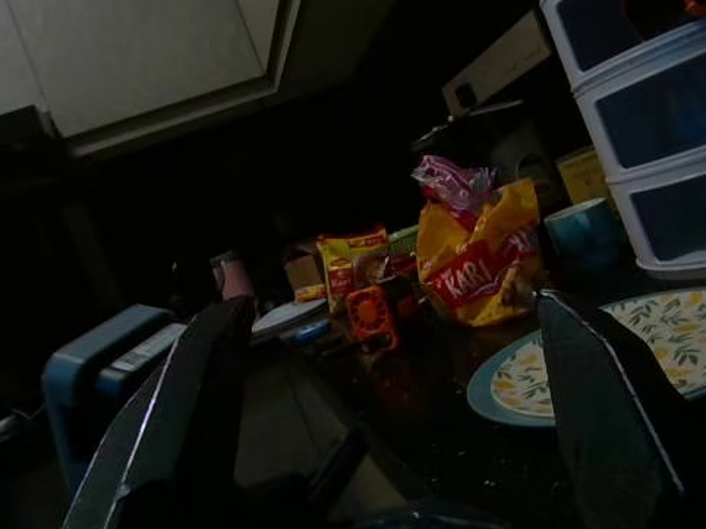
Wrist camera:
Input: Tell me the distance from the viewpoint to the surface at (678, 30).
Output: approx. 50.0 centimetres
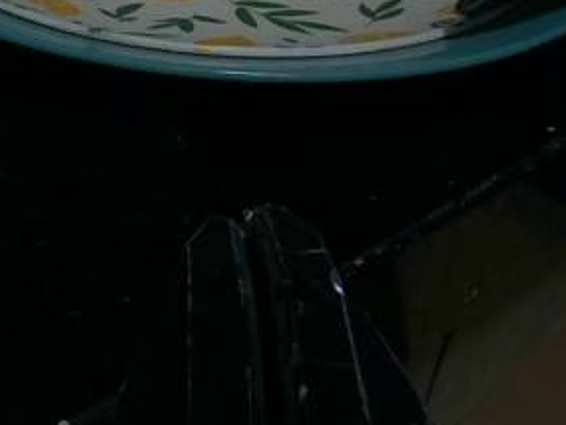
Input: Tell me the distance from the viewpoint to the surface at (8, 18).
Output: approx. 17.8 centimetres
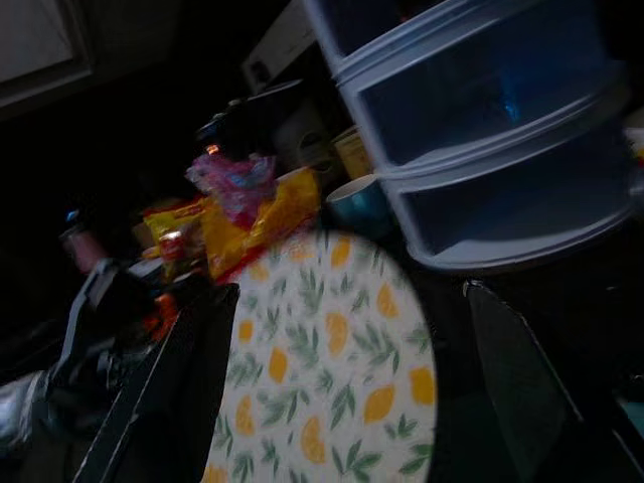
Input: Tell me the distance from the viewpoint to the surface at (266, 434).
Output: approx. 22.2 centimetres
